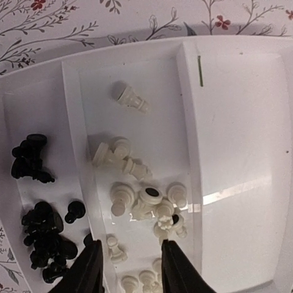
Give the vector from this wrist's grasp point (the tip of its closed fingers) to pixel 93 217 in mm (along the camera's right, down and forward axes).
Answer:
(-33, 3, 51)

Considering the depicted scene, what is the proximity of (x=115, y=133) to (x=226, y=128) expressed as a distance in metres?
0.089

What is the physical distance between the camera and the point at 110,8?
0.479ft

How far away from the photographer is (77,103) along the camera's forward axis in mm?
146

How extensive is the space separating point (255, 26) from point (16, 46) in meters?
0.216

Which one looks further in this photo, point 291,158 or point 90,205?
point 291,158

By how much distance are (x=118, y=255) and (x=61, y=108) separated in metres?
0.138

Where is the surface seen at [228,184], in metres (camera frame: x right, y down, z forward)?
(0.070, 0.032, 0.166)

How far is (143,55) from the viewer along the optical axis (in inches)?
5.47

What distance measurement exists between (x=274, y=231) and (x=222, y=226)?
0.065 meters

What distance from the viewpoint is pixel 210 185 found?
0.166m

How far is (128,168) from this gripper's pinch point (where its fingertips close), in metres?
0.068

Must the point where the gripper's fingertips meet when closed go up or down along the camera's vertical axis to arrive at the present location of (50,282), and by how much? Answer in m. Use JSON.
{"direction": "down", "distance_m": 0.091}

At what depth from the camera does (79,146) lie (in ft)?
0.454

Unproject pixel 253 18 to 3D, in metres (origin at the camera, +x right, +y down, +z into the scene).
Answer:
(0.099, -0.114, 0.146)

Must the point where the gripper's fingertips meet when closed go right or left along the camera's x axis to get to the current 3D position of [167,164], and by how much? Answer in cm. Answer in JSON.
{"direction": "right", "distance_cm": 2.3}

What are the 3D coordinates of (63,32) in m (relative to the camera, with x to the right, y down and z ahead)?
(-0.069, -0.097, 0.149)

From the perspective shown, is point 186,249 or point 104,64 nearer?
point 104,64

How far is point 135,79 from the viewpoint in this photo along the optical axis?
15.3 cm

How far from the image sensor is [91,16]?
0.482ft

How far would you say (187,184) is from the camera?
16.5cm

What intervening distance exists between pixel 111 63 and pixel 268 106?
134mm

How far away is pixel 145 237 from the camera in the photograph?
0.172 metres

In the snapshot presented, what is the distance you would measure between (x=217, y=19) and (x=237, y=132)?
0.320 ft
